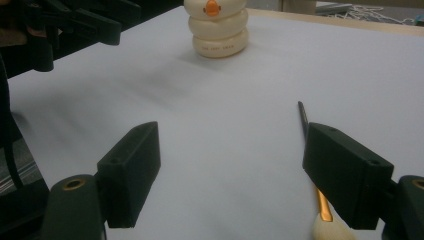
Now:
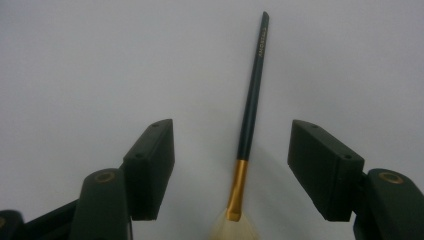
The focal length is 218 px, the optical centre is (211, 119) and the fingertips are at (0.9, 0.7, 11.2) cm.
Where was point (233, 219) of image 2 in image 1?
[328, 220]
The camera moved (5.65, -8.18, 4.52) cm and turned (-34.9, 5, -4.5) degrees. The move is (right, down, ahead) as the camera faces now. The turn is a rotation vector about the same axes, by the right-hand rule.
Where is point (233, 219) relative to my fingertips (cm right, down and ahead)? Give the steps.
Match in image 1: (328, 220)
Lens distortion: small
Corrected for the turn = (328, 220) rotated by (34.9, -5, 4.5) degrees = (293, 86)
Disparity in y = 86 - 219 = -133 px
Pixels from centre = 86 - 119 = -33 px
Depth = (focal length · move down - pixels from centre · move ahead) / disparity = (218 · (-8.18) - (-33) · 4.52) / (-133) = (-1783.24 - (-149.16)) / (-133) = -1634.08 / (-133) = 12.3 cm
Right of the camera = (x - centre x) · depth / focal length = (233 - 211) · 12.3 / 218 = 1.2 cm
Down from the camera = (y - centre y) · depth / focal length = (219 - 119) · 12.3 / 218 = 5.6 cm
Offset = (right, down, depth) - fingertips = (1.2, 5.6, 12.3) - (0.9, 0.7, 11.2) = (0.3, 4.9, 1.1) cm
Between the fingers? no
